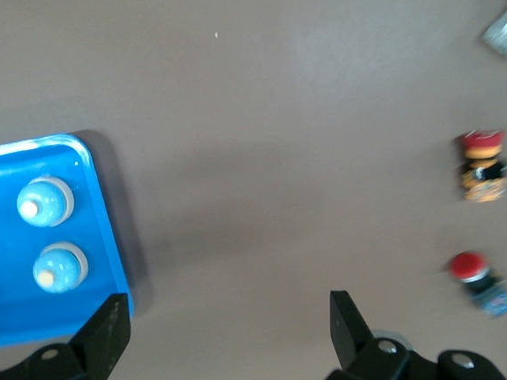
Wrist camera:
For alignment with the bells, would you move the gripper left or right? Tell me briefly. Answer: Going by the photo, left.
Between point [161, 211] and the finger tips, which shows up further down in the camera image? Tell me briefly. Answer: The finger tips are further down in the camera image.
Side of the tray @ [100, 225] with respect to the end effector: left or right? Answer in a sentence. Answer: I'd say left.
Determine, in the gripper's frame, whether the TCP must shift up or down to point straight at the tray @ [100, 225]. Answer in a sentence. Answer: It's down in the gripper's frame.
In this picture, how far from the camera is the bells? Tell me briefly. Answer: Approximately 41.3 cm.
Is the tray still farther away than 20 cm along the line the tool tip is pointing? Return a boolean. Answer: True
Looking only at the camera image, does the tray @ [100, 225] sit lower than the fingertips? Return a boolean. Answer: False.
